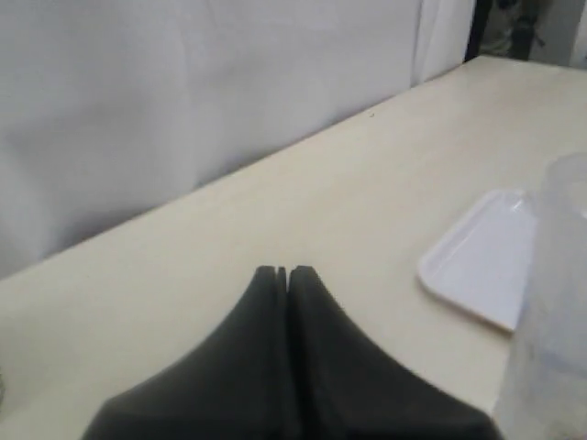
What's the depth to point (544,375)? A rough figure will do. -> Roughly 0.19 meters.
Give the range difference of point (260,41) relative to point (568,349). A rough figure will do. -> Roughly 0.36 meters.
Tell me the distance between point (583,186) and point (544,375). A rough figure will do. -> Roughly 0.08 meters.
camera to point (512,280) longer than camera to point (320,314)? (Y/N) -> Y.
